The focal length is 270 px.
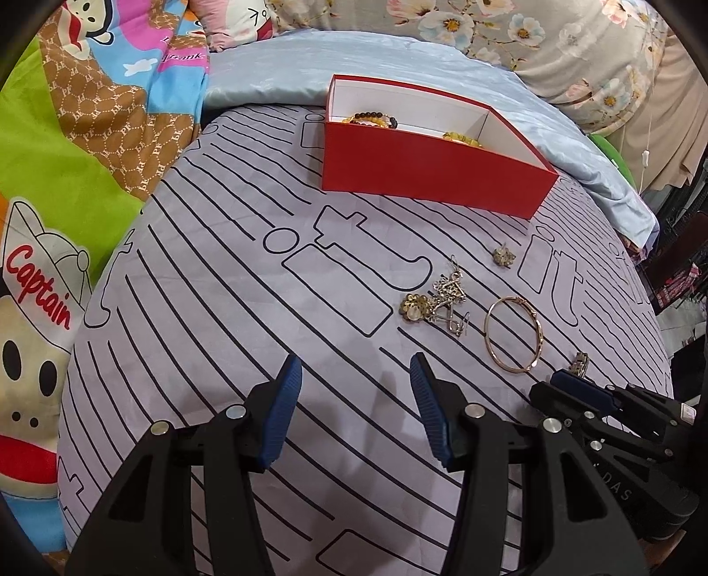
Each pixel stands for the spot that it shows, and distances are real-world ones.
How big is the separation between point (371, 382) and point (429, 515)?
0.087 meters

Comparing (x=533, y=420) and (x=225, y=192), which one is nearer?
(x=533, y=420)

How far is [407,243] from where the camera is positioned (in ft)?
0.664

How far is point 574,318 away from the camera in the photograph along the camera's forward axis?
187 millimetres

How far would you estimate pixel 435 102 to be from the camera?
29.8 cm

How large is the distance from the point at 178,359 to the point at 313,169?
0.198 m

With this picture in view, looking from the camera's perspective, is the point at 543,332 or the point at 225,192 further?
the point at 225,192

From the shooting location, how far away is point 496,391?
5.89 inches

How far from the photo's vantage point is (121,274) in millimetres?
152

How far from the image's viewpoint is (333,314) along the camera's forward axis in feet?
0.538

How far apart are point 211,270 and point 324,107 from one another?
0.995 feet

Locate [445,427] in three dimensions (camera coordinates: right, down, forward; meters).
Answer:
(0.028, 0.043, 0.072)

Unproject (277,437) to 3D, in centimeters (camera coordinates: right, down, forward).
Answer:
(-2.5, 4.9, 7.8)

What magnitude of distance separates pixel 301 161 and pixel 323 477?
260mm

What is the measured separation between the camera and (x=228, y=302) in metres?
0.157

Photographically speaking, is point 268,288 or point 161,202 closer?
point 268,288

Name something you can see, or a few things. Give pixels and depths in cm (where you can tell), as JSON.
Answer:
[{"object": "red box", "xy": [425, 165], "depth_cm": 20.2}, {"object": "light blue sheet", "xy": [527, 110], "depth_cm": 48.2}, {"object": "cartoon-print blanket", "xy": [67, 177]}, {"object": "grey striped cloth", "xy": [248, 310], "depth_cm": 15.7}, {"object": "floral pillow", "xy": [552, 40]}]

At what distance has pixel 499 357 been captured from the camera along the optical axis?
0.162 m
